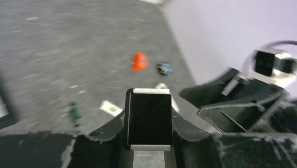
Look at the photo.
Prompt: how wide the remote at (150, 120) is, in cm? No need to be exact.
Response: About 2 centimeters

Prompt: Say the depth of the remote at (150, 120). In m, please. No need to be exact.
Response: About 0.07 meters

